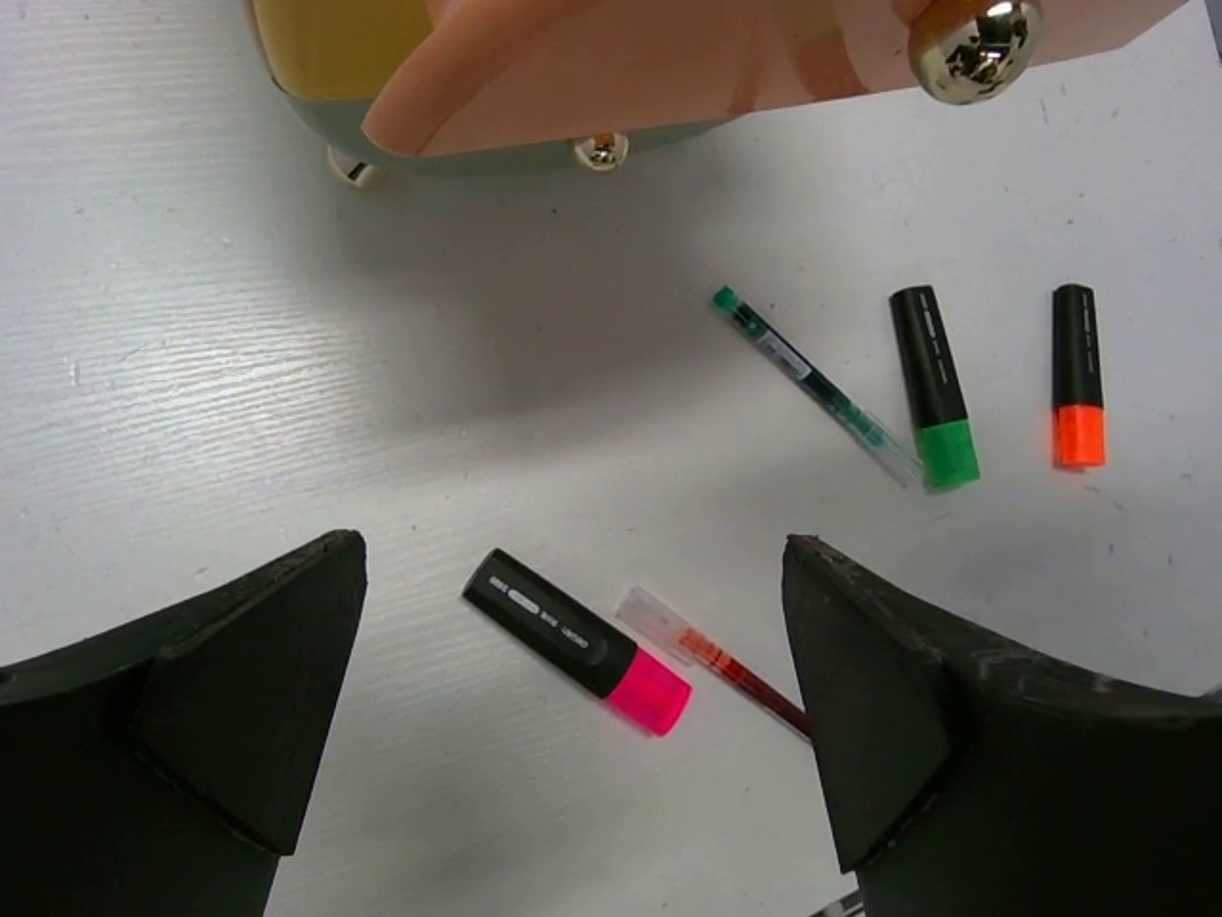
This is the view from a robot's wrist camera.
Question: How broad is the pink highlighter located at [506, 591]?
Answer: 3 centimeters

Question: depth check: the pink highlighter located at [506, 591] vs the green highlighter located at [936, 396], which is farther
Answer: the green highlighter

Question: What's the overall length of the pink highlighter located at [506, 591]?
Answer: 10 centimeters

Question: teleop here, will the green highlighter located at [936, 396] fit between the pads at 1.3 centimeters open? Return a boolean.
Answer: false

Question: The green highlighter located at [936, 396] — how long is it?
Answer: 10 centimeters

